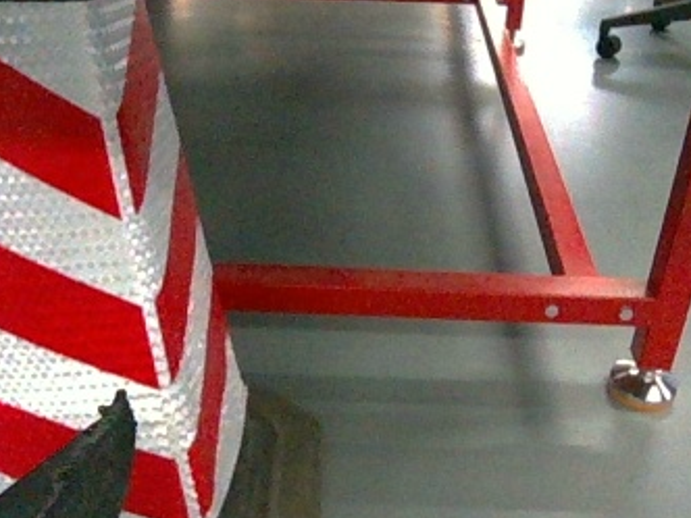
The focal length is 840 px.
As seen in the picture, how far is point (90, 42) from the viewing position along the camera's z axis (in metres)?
0.502

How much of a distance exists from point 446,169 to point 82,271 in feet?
3.299

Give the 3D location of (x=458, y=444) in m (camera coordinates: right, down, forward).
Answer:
(0.124, 0.201, 0.904)

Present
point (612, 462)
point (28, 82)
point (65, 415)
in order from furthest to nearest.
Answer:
1. point (612, 462)
2. point (65, 415)
3. point (28, 82)

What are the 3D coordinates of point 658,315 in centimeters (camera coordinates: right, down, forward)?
(34.3, 6.2, 90.3)

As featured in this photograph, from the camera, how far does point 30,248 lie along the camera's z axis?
55.0 cm

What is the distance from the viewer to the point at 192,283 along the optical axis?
0.663 metres

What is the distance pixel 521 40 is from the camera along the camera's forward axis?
216.4 centimetres

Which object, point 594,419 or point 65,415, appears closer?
point 65,415

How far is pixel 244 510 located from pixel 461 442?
0.862 ft

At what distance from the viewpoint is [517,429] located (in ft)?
3.022

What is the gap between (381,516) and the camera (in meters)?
0.816

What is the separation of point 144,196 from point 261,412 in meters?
0.384

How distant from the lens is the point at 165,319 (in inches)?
23.32

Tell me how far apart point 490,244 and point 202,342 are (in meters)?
0.658

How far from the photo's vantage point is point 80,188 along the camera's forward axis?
53.3cm

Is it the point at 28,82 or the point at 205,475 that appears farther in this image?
the point at 205,475

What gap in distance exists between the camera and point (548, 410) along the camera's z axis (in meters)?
0.948

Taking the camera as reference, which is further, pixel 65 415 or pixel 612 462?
pixel 612 462

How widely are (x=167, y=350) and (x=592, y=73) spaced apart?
1.666 metres

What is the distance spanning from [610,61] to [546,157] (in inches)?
40.93

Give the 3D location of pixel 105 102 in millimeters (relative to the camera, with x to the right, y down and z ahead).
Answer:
(-147, -96, 516)

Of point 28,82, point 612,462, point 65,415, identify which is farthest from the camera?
point 612,462
